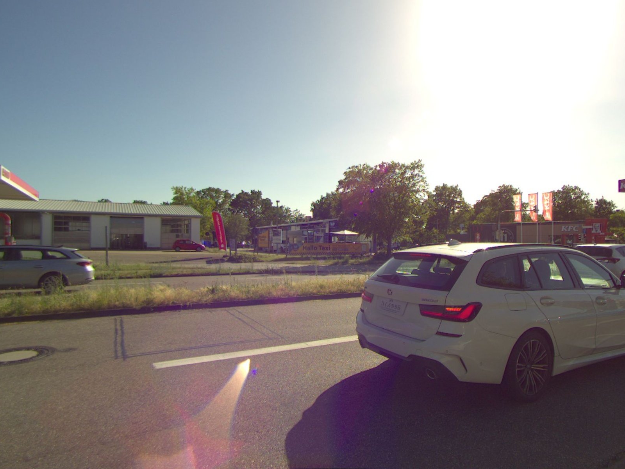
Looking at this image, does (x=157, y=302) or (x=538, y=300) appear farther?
(x=157, y=302)

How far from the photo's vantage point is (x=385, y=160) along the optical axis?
32.5 m

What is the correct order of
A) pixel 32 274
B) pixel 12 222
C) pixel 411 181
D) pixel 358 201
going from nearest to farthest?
1. pixel 32 274
2. pixel 358 201
3. pixel 411 181
4. pixel 12 222

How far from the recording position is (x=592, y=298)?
13.1 feet

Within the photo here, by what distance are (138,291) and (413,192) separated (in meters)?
28.5

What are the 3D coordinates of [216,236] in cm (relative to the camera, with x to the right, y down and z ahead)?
(-833, 19, 3414)

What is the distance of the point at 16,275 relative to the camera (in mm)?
11756

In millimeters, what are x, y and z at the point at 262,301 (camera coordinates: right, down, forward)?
(-1111, 1469, 8816)

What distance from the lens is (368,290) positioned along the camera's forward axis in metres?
4.11

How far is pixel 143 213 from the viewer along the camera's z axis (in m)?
53.1

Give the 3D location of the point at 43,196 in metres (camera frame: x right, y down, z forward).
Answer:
(-37.60, -5.13, 56.55)

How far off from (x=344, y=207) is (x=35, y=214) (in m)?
38.6

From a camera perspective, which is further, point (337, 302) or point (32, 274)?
point (32, 274)

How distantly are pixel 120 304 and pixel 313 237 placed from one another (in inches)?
1378

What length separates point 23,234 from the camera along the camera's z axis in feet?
156

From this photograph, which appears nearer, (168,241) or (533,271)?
(533,271)

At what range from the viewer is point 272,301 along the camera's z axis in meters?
8.80

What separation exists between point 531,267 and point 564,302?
0.48 meters

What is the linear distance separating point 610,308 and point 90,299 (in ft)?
27.7

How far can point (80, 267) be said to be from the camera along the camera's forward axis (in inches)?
491

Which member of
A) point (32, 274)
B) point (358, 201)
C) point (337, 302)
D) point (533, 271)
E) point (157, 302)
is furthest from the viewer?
point (358, 201)

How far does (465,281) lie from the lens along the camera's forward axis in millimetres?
3400

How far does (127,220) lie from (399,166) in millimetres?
37421
